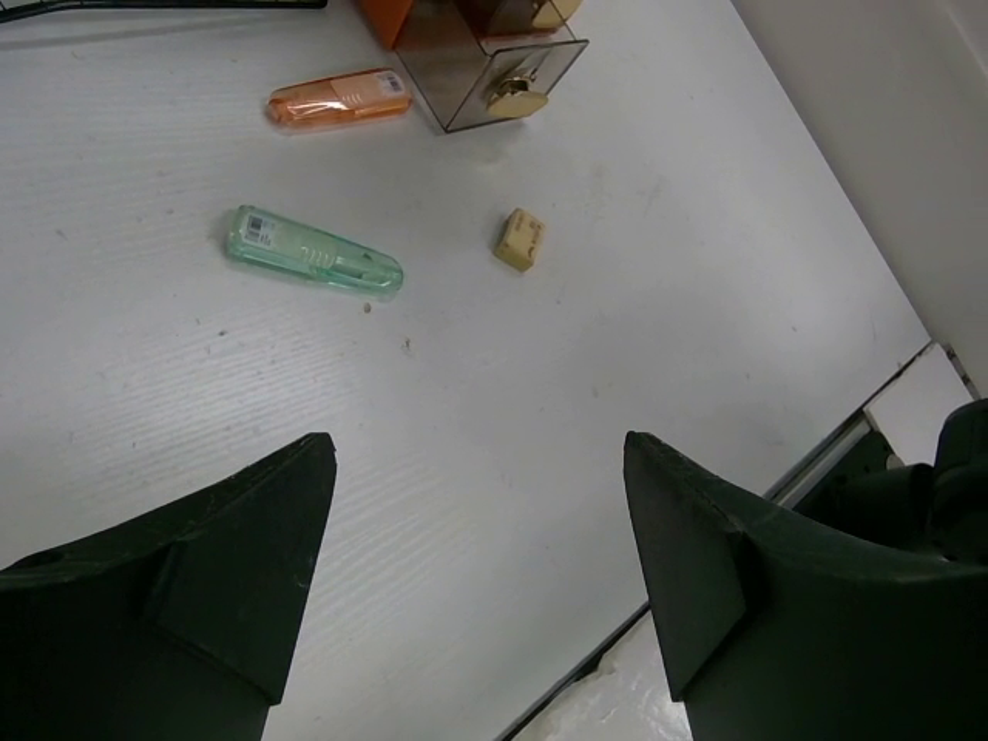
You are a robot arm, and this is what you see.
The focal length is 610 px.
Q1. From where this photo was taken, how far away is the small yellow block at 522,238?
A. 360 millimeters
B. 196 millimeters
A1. A

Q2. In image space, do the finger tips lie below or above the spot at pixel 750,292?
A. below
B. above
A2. A

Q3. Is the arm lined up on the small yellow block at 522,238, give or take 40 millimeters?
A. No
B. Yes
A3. A

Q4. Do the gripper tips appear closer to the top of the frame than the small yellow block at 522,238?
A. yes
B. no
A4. B

